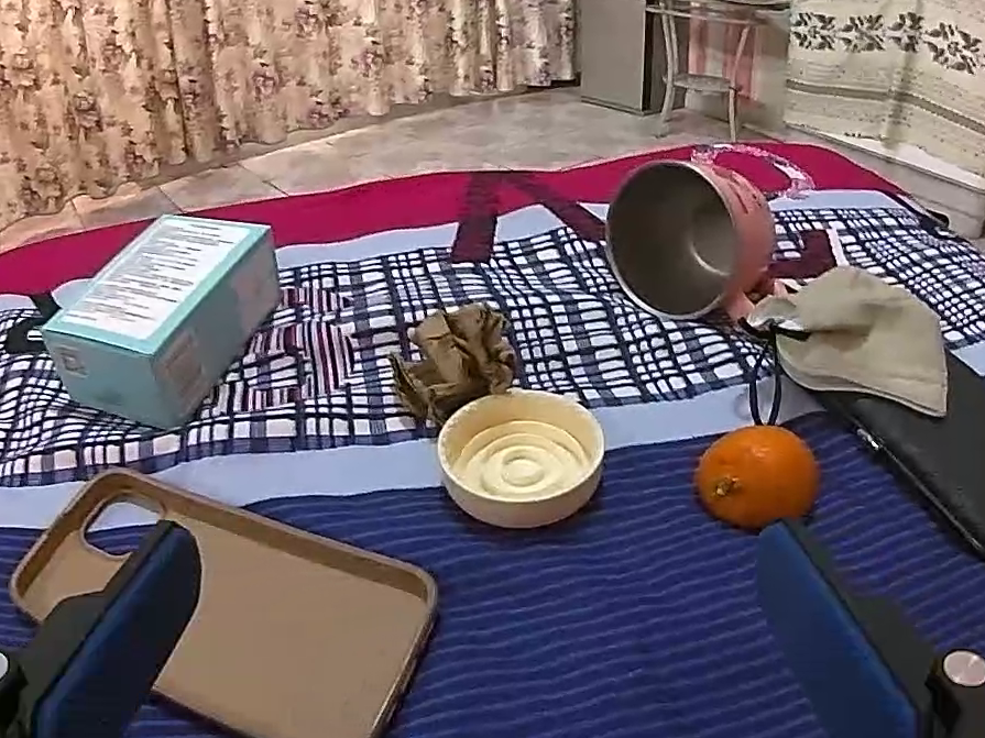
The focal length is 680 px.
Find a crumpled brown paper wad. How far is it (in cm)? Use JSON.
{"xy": [455, 359], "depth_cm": 27.9}
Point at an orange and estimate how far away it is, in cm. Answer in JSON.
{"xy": [757, 474], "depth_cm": 21.8}
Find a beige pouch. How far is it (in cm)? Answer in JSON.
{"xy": [860, 337], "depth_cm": 25.8}
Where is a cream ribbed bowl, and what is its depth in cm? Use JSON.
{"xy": [521, 458], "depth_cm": 25.3}
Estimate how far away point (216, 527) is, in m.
0.229
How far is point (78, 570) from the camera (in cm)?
20.9
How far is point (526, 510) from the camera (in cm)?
22.3
